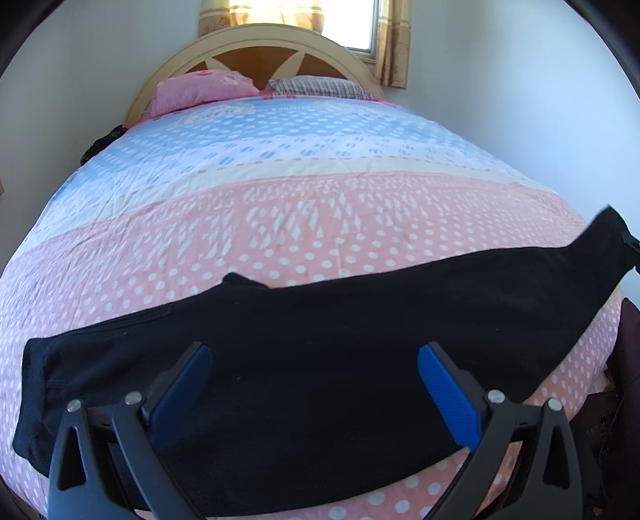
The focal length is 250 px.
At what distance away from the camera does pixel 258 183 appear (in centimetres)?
34.0

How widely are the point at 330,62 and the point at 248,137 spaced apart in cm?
143.5

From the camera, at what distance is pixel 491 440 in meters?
0.04

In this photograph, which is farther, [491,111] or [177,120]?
[491,111]

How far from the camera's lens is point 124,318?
15.4 cm

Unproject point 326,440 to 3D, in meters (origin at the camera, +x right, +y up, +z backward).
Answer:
(0.005, -0.105, -0.116)

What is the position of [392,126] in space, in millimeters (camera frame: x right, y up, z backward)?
(245, 452, -724)

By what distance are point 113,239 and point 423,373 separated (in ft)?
1.20

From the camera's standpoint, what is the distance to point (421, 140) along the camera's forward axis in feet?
2.06

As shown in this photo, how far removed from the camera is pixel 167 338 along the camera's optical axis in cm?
14.7

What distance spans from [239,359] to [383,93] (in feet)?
6.95

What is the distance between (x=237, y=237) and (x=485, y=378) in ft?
0.89

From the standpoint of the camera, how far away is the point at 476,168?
52.5 cm

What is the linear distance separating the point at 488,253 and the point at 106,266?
0.44 meters

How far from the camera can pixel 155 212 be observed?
28.7 cm

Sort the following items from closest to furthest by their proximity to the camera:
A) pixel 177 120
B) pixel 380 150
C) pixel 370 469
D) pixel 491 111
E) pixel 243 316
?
pixel 370 469 < pixel 243 316 < pixel 380 150 < pixel 177 120 < pixel 491 111

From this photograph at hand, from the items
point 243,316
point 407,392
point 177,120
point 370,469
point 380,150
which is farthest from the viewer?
point 177,120

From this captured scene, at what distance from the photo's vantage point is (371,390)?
0.458 ft

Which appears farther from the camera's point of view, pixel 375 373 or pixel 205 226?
pixel 205 226

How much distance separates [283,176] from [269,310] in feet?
0.82

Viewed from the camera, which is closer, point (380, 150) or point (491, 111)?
point (380, 150)

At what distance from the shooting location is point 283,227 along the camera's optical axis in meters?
0.27

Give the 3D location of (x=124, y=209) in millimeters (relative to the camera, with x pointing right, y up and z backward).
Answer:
(-305, 84, -293)
